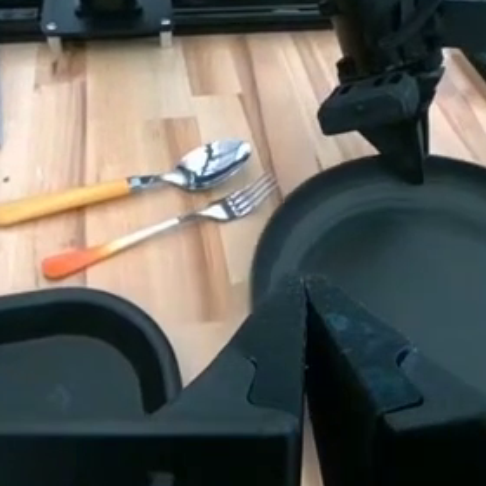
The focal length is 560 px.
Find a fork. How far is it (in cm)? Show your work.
Position in the image: (235, 205)
Endpoints: (44, 275), (274, 188)
Size in the image = sqrt((274 - 44)^2 + (275 - 188)^2) = 246 px
Actual size ≈ 17.6 cm
Depth = focal length * actual size / size in the image = 560 * 17.6 / 246 = 40.1 cm
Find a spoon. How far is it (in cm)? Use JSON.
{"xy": [212, 162], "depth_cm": 42.6}
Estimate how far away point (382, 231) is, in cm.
40.7
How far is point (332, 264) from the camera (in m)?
0.382
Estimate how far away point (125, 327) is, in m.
0.323
